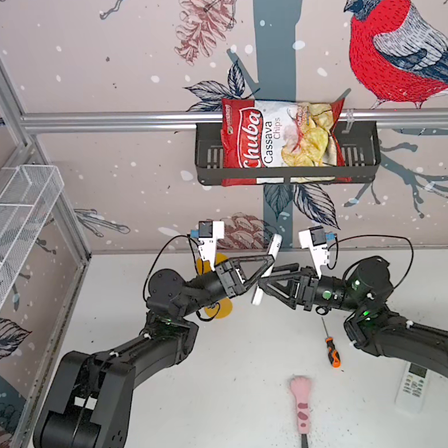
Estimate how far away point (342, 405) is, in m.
0.927
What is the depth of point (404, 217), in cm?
120.8
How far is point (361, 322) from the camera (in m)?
0.740
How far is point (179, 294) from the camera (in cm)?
66.3
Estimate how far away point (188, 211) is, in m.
1.186
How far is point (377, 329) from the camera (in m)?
0.701
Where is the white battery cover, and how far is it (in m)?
(289, 372), 0.983 m
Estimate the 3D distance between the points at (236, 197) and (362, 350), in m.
0.593
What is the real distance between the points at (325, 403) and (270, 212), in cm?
55.1
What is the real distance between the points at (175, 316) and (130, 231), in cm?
62.7
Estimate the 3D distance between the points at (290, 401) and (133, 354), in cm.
46.4
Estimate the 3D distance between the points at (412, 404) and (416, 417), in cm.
2.9
